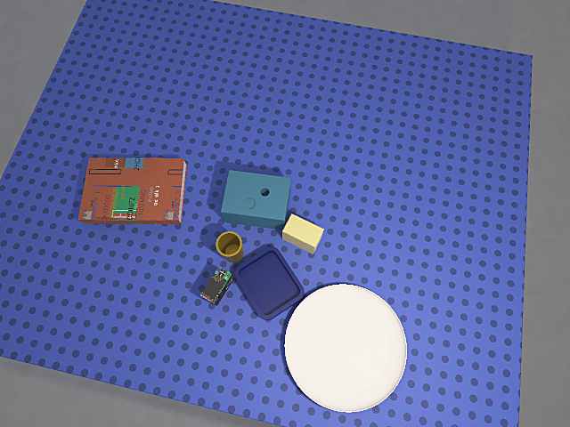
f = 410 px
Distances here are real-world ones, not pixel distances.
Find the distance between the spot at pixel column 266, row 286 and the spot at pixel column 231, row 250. 4 inches
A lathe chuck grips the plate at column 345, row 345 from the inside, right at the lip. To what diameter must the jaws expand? 9 inches
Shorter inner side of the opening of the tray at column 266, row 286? 3 inches
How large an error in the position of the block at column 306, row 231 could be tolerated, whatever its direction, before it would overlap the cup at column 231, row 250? 3 inches
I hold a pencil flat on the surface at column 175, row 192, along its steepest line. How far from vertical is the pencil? 90°
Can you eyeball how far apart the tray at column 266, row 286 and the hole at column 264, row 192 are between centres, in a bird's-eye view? 7 inches
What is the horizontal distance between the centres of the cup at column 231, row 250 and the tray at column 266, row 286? 4 inches
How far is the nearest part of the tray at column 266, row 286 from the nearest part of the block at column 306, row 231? 1 inch
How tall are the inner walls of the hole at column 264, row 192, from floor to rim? 1 inch
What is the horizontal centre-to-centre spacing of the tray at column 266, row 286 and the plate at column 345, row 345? 7 inches
